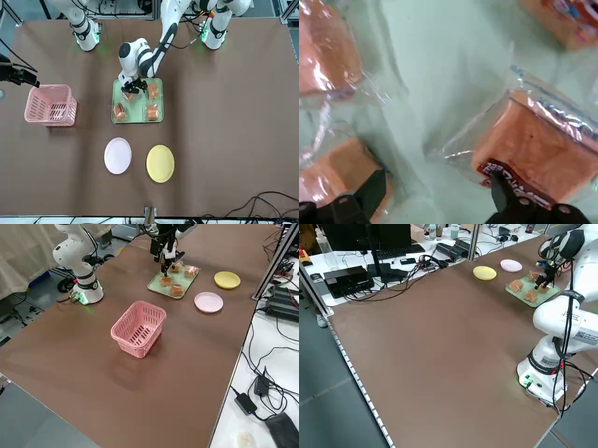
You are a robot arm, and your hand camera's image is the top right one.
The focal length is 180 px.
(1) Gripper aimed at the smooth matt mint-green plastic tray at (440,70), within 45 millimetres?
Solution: No.
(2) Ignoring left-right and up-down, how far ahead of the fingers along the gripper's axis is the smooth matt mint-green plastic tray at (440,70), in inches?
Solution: 1.1 inches.
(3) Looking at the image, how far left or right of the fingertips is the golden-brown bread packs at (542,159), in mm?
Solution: Should be 72 millimetres right.
